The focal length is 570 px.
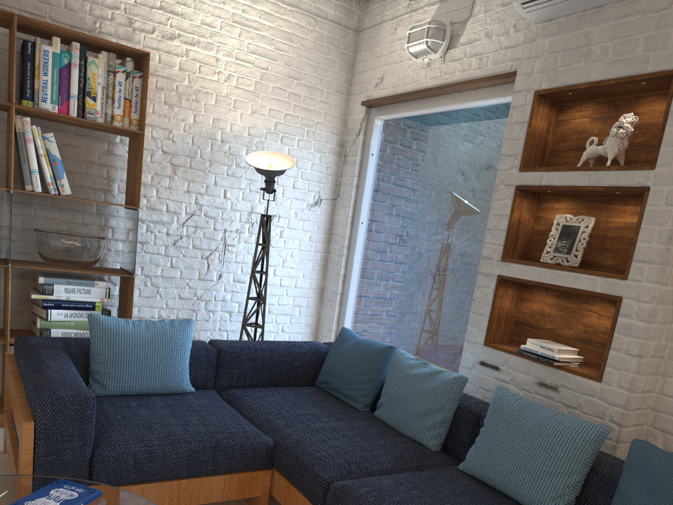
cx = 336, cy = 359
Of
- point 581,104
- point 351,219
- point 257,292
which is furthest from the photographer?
point 351,219

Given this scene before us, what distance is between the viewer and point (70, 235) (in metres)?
3.25

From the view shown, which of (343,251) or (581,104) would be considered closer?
(581,104)

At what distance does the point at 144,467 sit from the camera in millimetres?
2327

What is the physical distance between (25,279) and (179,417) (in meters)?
1.66

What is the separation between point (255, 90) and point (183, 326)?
1974mm

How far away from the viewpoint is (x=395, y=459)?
2.57 metres

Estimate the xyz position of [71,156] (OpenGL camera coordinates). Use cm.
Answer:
(-161, 123, -349)

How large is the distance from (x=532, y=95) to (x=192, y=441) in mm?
2269

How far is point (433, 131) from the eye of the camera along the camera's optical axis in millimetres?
3725

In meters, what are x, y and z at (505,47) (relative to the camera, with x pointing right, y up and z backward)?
(0.92, 1.69, -3.11)

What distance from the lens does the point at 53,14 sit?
3.26m

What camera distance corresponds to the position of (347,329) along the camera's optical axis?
3544 millimetres

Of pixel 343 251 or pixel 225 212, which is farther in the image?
pixel 343 251

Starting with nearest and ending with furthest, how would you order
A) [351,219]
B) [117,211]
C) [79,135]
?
[79,135] < [117,211] < [351,219]

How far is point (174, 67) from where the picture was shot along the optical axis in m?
3.67

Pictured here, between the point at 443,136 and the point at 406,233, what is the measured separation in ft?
2.16

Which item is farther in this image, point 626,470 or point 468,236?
point 468,236

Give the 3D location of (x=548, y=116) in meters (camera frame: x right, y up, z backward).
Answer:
(1.04, 1.19, -2.80)

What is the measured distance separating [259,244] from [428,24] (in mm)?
1685

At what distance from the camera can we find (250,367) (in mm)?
3351

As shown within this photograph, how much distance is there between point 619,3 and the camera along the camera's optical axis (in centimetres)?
239

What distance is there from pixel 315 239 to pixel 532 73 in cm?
213
